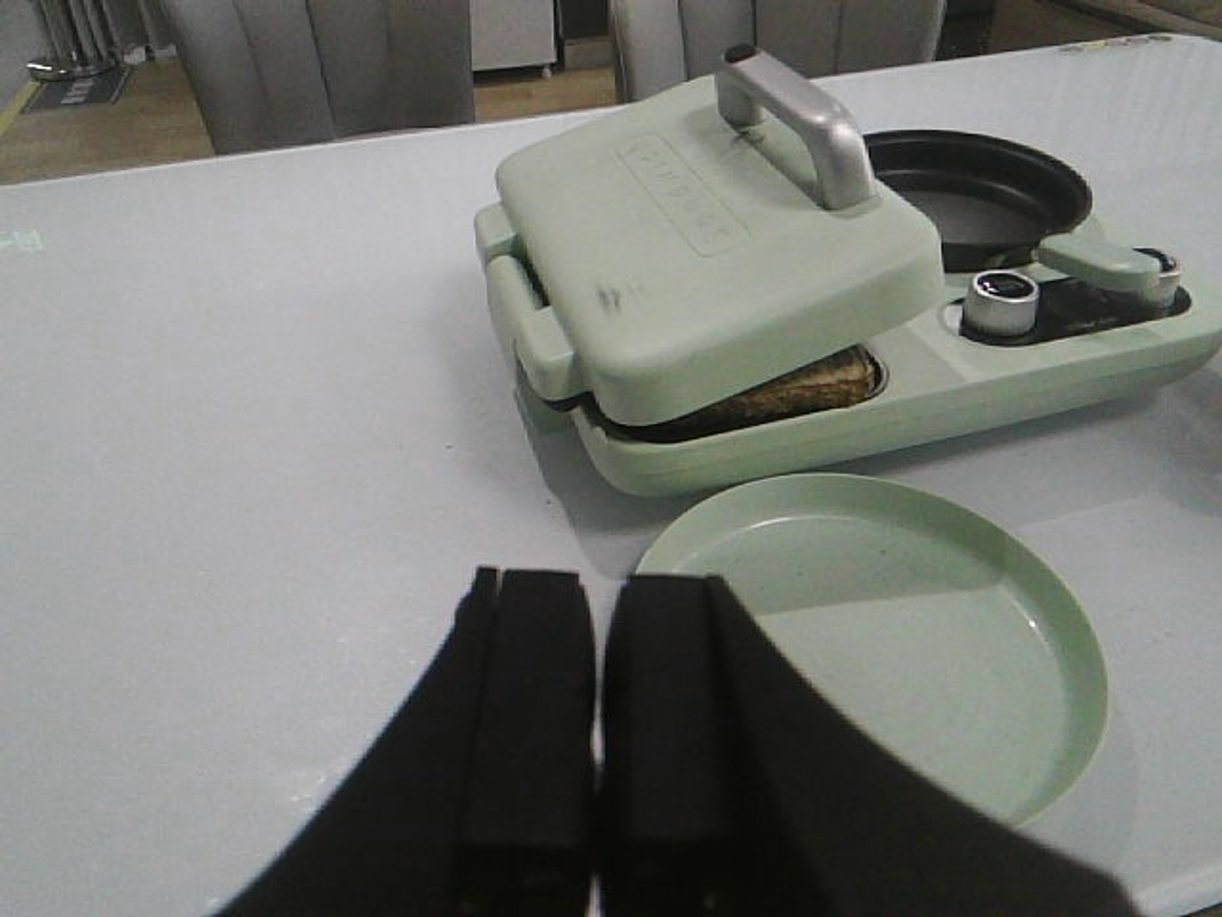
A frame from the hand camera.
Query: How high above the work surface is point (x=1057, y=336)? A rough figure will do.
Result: 6 centimetres
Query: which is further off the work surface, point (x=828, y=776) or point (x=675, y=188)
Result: Point (x=828, y=776)
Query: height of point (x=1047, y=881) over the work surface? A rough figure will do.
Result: 25 centimetres
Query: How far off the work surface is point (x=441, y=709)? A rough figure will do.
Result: 25 centimetres
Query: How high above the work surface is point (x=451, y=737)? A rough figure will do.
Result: 25 centimetres
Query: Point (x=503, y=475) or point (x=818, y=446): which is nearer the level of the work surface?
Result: Point (x=503, y=475)
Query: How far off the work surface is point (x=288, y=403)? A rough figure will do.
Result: 0 centimetres
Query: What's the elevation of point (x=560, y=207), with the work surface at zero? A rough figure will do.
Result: 10 centimetres
